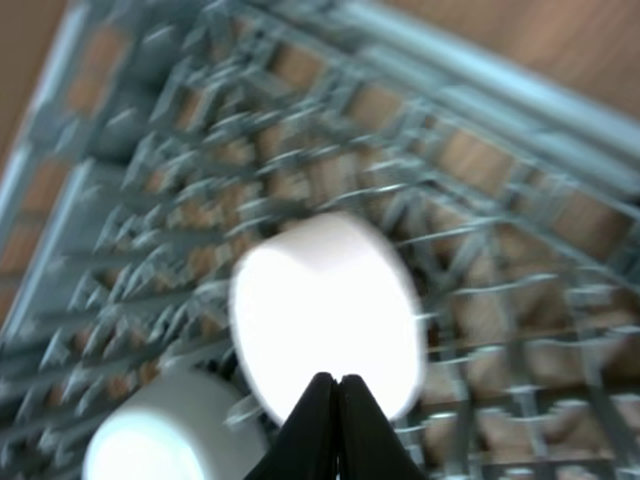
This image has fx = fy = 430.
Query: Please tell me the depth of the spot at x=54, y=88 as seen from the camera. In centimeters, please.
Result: approx. 27.5 cm
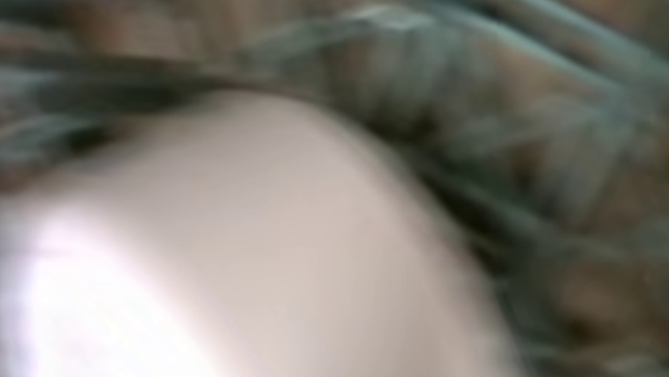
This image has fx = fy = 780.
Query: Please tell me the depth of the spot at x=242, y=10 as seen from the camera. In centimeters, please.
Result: approx. 22.7 cm
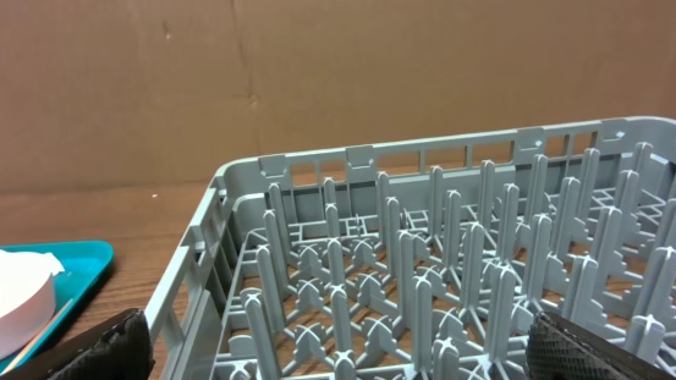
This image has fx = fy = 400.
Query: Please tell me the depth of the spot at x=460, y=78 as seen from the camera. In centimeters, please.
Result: approx. 56.3 cm
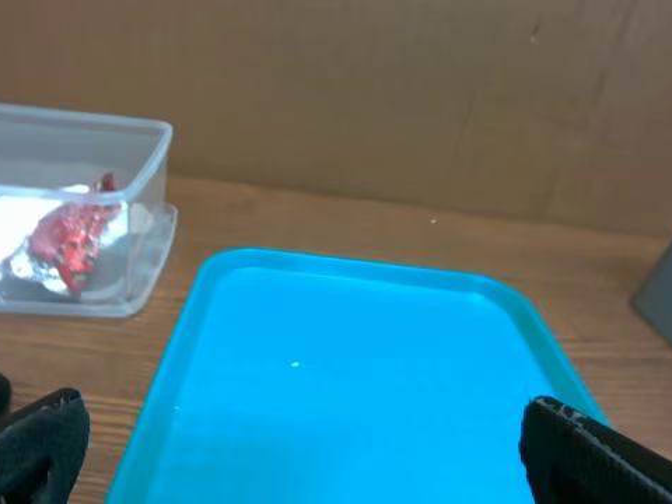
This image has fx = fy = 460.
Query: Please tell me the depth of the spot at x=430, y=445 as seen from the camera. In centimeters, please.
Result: approx. 29.3 cm
